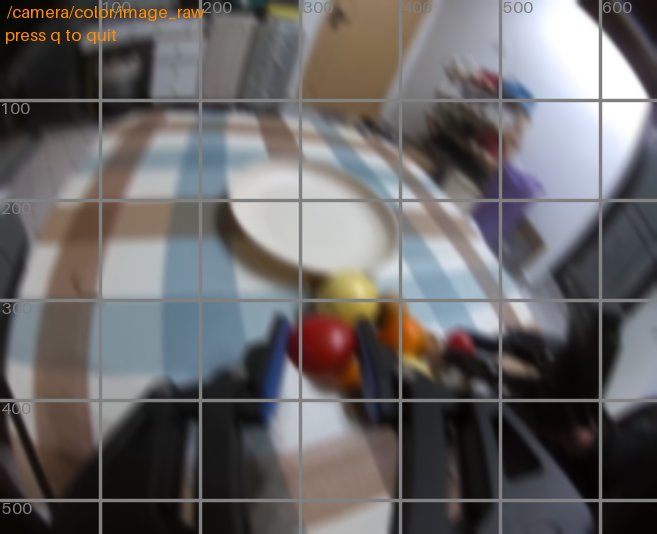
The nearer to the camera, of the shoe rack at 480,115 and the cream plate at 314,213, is the cream plate.
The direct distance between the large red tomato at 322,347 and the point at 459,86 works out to 1861 millimeters.
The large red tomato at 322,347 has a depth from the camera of 103 millimeters.
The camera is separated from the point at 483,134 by 1180 millimeters.
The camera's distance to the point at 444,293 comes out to 285 millimeters.
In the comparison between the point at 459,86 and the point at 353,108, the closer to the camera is the point at 459,86.
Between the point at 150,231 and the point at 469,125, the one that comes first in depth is the point at 150,231.
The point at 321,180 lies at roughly 341 millimeters from the camera.
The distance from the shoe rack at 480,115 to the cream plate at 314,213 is 1515 millimeters.
